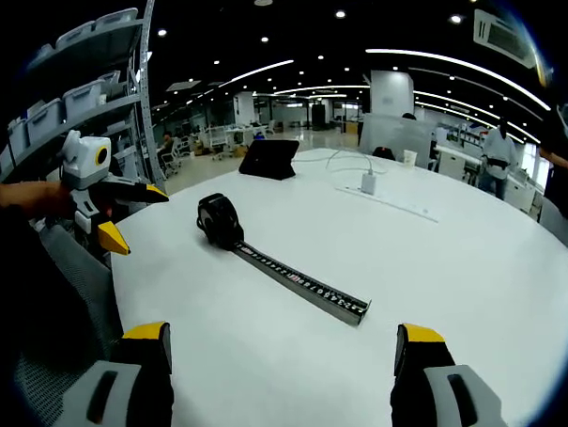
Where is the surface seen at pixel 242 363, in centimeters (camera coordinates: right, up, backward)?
(-4.2, -14.9, -15.5)

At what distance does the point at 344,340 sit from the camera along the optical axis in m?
0.173

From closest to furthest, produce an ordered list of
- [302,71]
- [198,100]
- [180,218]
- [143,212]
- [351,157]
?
[180,218] < [143,212] < [351,157] < [302,71] < [198,100]

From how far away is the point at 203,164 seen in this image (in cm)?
401.9

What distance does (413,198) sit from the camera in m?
0.477

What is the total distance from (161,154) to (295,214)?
4.151 meters

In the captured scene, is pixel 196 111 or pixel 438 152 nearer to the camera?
pixel 438 152

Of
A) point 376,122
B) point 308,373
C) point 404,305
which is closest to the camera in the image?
point 308,373

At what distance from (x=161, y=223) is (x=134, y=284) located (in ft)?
0.717

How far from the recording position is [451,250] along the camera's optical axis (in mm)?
277

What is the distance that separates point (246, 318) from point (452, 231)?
1.474 feet

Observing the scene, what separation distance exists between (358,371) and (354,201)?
388mm

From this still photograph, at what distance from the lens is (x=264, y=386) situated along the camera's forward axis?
0.133 meters

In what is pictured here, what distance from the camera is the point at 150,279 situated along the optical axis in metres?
0.264

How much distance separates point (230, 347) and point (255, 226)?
0.246m

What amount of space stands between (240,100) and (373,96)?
11.977ft

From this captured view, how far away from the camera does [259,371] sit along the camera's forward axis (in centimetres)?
14.8

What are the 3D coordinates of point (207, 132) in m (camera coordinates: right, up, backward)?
(-2.051, 2.236, -4.821)

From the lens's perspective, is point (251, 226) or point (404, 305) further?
point (251, 226)

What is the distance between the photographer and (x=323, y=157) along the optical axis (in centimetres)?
90.0

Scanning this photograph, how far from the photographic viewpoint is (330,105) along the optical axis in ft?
16.413

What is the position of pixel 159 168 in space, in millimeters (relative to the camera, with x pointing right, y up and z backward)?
(-686, 258, -926)
